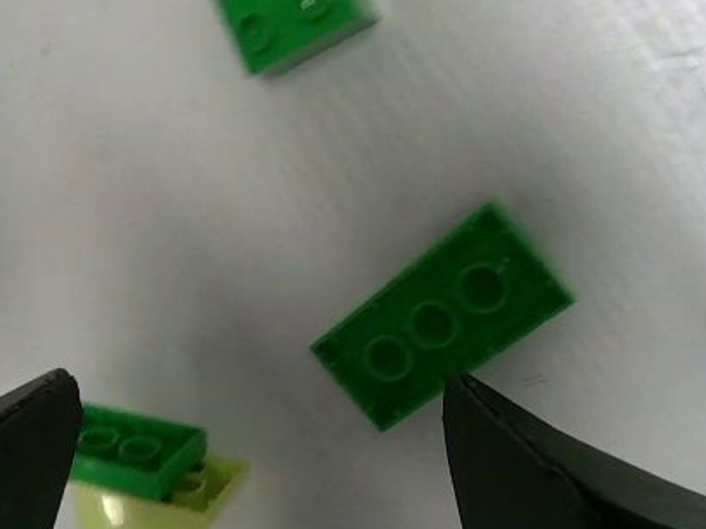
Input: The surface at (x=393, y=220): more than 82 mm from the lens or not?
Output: Yes.
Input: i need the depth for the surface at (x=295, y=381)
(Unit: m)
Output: Around 0.207 m.
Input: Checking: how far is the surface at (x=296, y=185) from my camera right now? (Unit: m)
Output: That's 0.191 m.
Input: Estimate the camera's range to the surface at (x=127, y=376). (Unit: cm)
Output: It's roughly 22.5 cm from the lens.
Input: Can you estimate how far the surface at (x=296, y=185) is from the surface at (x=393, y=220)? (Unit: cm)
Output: Best guess: 2.9 cm.
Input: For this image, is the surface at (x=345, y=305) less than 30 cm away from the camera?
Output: Yes.
